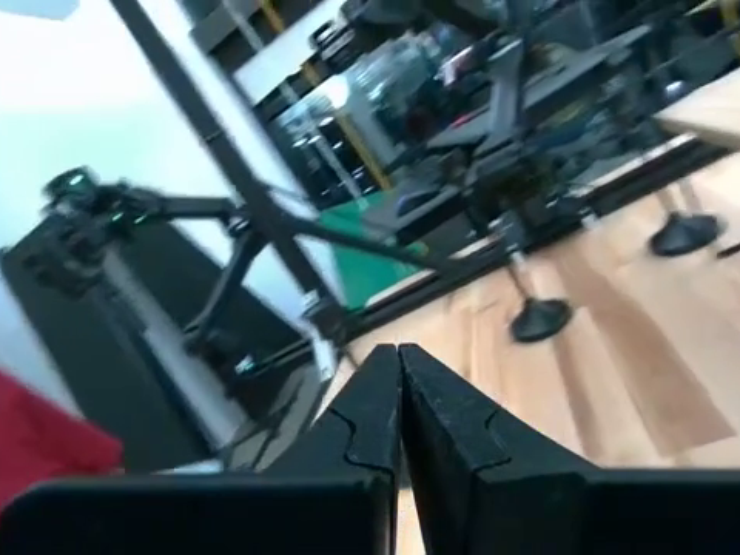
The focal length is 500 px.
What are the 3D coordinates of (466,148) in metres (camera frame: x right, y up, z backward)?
(0.133, 0.178, -0.691)

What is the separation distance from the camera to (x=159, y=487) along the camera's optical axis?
0.033 m

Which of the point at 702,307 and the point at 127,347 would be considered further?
the point at 127,347

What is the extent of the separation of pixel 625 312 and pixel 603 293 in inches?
2.18

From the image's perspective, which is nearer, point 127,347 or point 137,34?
point 137,34

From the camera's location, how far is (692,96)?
0.407 meters

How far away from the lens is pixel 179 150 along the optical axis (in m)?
2.466

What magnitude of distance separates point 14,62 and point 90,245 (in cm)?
221.7

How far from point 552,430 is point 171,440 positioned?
232.3 cm

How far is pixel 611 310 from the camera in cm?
48.0

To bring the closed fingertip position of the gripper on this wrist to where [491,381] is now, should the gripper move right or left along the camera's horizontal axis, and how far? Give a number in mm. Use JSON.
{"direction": "right", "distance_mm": 111}

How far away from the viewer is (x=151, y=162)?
97.03 inches

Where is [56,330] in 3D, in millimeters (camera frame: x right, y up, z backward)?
(-1474, -250, -2275)

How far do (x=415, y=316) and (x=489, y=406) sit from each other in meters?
0.700

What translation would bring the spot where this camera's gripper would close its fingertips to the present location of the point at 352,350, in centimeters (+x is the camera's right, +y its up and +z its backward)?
(-3.6, -9.9, -69.2)

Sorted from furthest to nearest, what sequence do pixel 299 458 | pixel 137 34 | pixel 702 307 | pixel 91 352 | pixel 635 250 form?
pixel 91 352 → pixel 137 34 → pixel 635 250 → pixel 702 307 → pixel 299 458

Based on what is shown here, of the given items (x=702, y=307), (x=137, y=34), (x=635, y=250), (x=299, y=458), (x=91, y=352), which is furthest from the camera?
(x=91, y=352)

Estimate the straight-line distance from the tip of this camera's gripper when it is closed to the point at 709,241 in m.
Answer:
0.497

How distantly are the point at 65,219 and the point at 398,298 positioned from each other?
21.83 inches

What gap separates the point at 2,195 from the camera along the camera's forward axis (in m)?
2.454

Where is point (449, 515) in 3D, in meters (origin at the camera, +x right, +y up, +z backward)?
(0.011, -0.033, -0.069)

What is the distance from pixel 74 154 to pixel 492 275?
244.1cm

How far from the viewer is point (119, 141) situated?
2427 mm

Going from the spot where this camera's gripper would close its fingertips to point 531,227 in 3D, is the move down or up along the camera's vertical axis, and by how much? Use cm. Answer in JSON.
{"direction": "up", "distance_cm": 9.1}

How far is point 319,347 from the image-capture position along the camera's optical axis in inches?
30.09

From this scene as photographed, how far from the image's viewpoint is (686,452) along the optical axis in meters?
0.302

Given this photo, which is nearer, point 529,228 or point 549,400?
point 549,400
